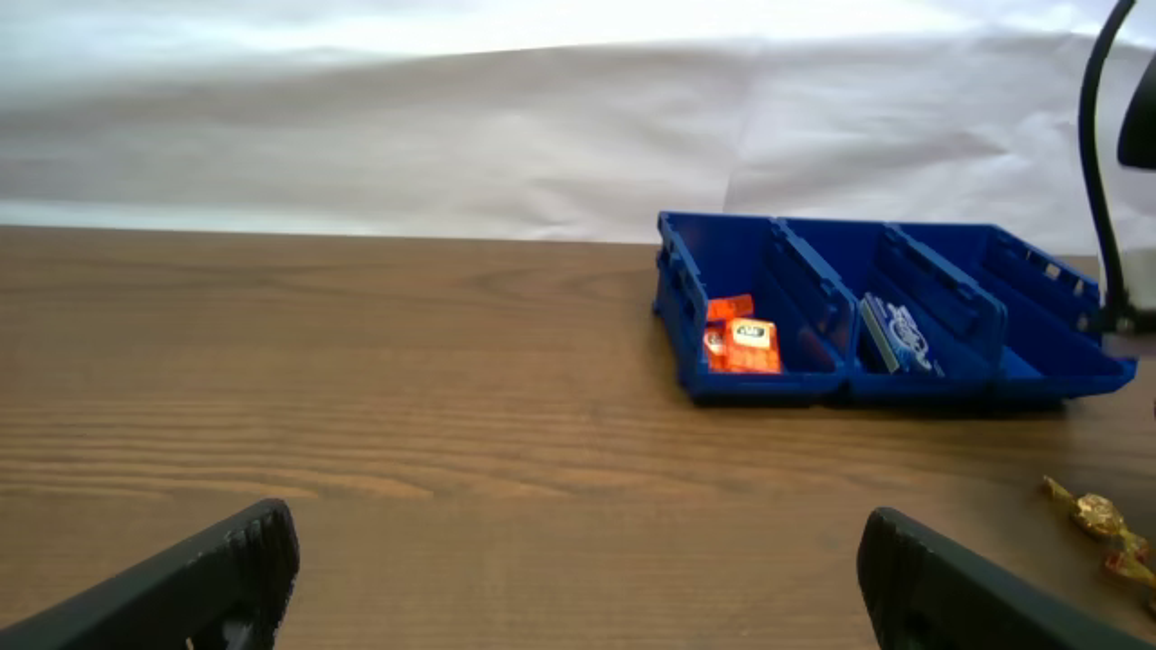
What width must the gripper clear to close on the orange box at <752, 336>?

Best guess: 3.5 cm.

